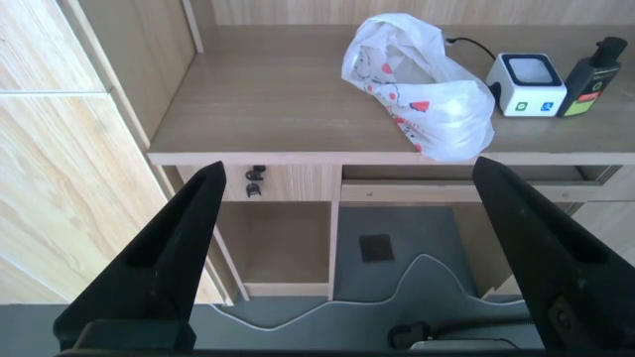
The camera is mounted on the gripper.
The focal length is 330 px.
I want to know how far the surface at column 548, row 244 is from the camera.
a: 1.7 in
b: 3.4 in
b
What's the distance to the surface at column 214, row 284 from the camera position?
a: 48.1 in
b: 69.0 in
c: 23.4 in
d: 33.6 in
d
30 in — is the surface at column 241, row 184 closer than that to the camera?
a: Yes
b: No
a
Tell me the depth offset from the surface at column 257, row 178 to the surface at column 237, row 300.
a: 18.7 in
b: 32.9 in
a
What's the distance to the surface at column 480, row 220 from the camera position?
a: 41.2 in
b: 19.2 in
a
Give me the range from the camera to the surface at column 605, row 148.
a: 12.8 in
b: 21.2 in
b
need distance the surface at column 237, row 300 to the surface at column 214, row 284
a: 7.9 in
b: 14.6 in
a
